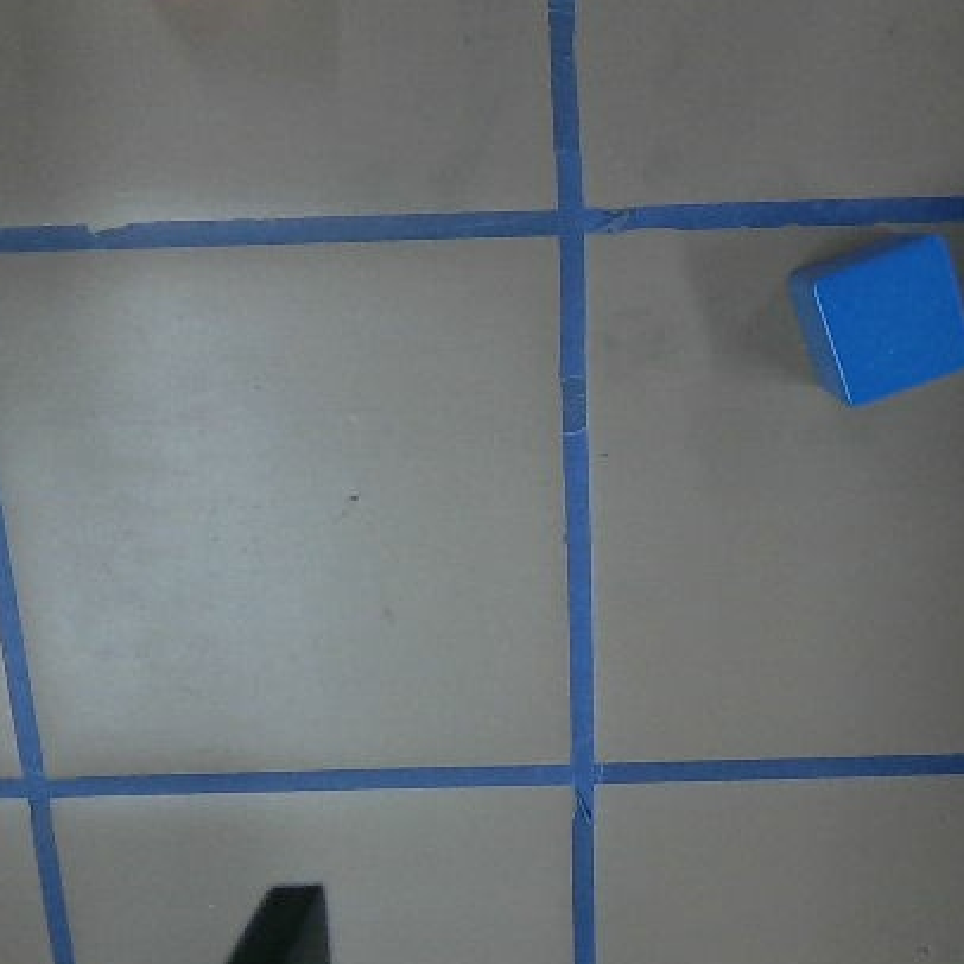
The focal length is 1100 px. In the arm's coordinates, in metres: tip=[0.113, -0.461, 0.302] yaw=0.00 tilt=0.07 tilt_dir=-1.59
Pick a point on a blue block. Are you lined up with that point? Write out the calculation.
Blue block: at (879, 309)
Where the gripper would land: (605, 510)
Error right in the picture ≈ 0.098 m
Error up in the picture ≈ 0.081 m
Picture right, in the arm's axes = (cos(yaw), sin(yaw)) = (cos(0.00), sin(0.00)) = (1.000, 0.000)
Picture up, in the arm's axes = (-sin(yaw), cos(yaw)) = (0.000, 1.000)
Move = error right * picture right + error up * picture up = 0.098 * (1.000, 0.000) + 0.081 * (0.000, 1.000) = (0.098, 0.081) m
Goal = tip + move = (0.113, -0.461) + (0.098, 0.081) = (0.211, -0.380) m
Distance to move = sqrt(0.098^2 + 0.081^2) = 0.127 m
Lined up (within 0.02 m)? 0.127 >= 0.02, so no
